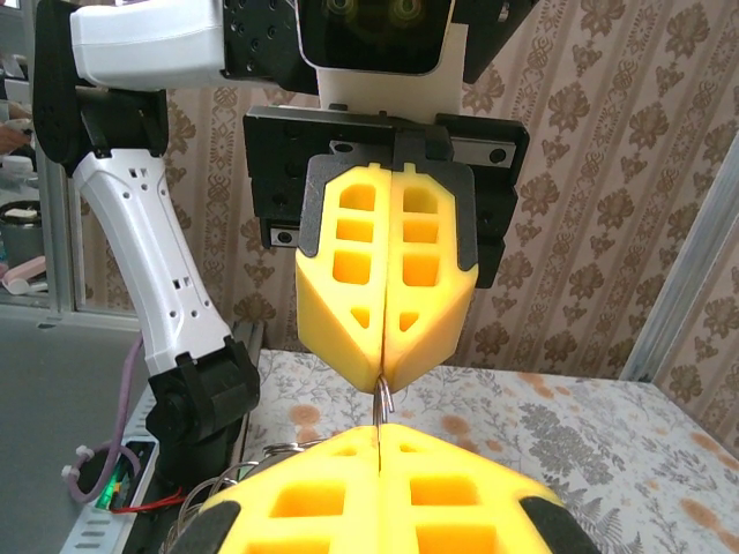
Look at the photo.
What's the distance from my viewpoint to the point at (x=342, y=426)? 22.3 inches
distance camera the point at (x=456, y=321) 5.0 inches
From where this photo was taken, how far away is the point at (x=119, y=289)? 27.1 inches
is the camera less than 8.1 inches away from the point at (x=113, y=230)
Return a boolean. false
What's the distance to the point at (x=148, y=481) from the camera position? 17.4 inches
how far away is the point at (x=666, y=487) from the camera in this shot 22.6 inches
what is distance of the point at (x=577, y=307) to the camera 32.4 inches
